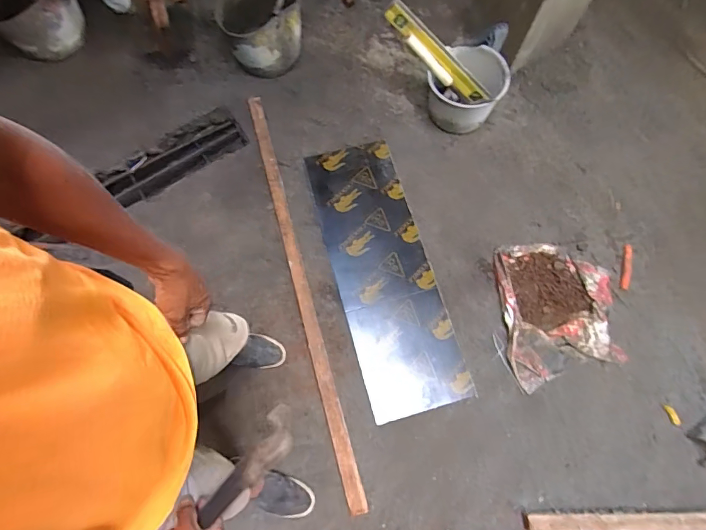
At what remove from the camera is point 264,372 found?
132.0 cm

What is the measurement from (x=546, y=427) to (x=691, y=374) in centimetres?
49.3

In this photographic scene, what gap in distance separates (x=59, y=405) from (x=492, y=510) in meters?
1.262

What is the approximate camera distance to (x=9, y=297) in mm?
227

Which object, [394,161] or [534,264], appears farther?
[394,161]

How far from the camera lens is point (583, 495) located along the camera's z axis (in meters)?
1.211

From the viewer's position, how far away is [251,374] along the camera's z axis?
132.2 centimetres

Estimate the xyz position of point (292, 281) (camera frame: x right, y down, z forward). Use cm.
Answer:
(-19.4, 5.3, 136.4)

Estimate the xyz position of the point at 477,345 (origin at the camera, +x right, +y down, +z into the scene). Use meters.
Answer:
(0.396, 0.256, 1.352)

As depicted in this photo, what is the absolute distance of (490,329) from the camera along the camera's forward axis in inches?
53.36

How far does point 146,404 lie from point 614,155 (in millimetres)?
1750

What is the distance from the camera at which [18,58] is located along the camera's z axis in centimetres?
152.3

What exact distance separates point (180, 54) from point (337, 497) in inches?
65.85

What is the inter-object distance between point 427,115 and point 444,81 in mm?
157

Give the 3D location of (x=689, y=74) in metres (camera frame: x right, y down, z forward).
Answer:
(1.372, -0.776, 1.735)

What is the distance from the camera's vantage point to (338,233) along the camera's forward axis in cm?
146.4

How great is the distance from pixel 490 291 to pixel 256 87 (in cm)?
117.8

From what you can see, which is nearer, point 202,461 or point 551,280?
point 202,461

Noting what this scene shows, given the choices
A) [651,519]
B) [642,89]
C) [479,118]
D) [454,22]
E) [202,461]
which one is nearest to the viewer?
[202,461]

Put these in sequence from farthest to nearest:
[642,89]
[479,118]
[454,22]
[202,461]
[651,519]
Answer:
[454,22], [642,89], [479,118], [651,519], [202,461]

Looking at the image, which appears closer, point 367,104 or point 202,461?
point 202,461

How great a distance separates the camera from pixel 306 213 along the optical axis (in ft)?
4.916

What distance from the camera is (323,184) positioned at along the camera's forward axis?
1536 millimetres
